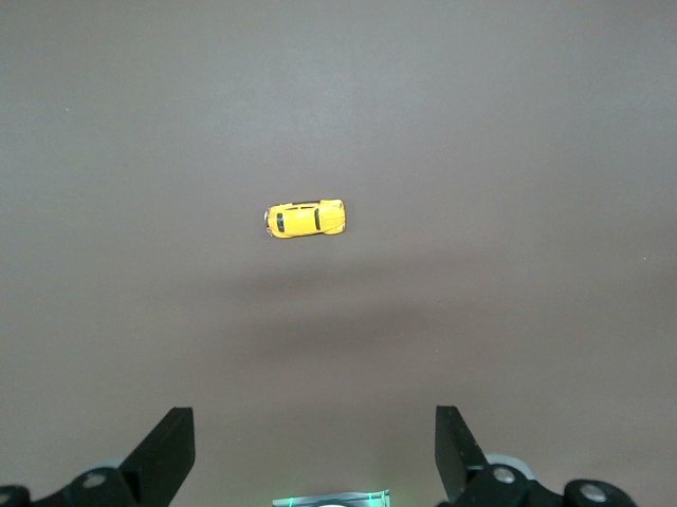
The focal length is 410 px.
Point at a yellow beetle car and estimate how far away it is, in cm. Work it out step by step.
Pixel: (313, 217)
Opposite edges: (266, 222), (345, 215)
Size in pixels = sqrt((345 - 266)**2 + (222 - 215)**2) = 79 px
Physical size ~ 10.8 cm
Distance = focal length * physical size / size in pixels = 410 * 10.8 / 79 = 56.1 cm
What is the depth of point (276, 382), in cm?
63.3
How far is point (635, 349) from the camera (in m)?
0.644
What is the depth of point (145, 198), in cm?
56.3
